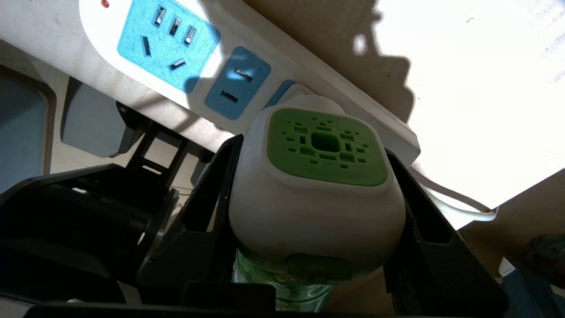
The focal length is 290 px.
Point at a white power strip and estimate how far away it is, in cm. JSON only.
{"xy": [248, 31], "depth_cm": 11.8}
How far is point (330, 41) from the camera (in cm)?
16.0
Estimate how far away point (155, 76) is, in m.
0.131
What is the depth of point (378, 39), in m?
0.158
